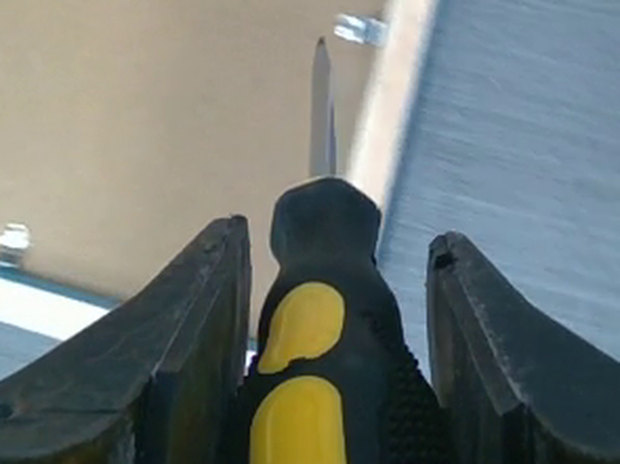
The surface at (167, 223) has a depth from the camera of 32.6 cm.
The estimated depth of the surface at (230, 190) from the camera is 32.0 cm.
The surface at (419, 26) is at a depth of 29.6 cm.
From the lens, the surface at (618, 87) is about 29.6 cm away.
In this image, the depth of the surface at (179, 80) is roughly 31.8 cm.
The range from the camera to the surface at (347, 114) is 30.8 cm.
